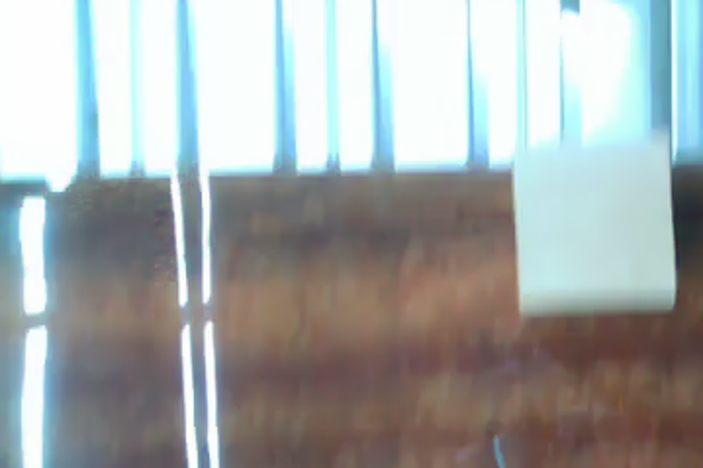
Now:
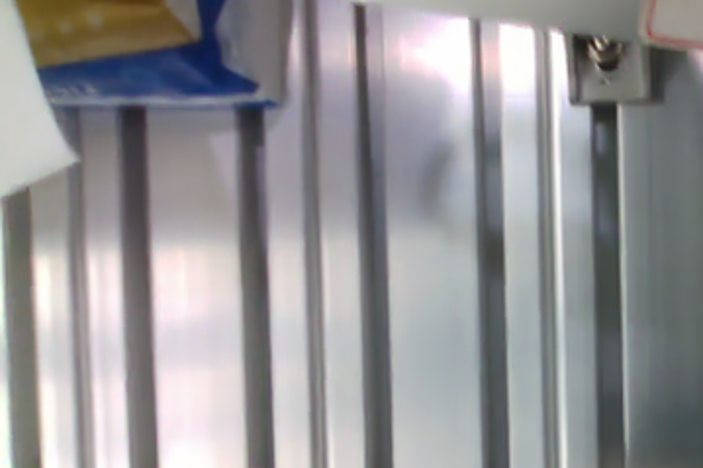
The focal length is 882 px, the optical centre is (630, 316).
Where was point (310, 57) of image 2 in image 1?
out of view
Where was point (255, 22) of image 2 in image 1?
out of view
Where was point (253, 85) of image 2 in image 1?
out of view
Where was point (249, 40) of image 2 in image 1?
out of view
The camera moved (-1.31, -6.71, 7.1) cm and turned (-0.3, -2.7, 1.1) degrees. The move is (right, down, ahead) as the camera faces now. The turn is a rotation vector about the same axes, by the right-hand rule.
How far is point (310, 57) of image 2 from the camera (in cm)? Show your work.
Match in image 1: out of view, so can't triangulate
Estimated depth ≈ 30.2 cm
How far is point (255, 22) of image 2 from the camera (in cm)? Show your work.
Match in image 1: out of view, so can't triangulate
Estimated depth ≈ 28.0 cm
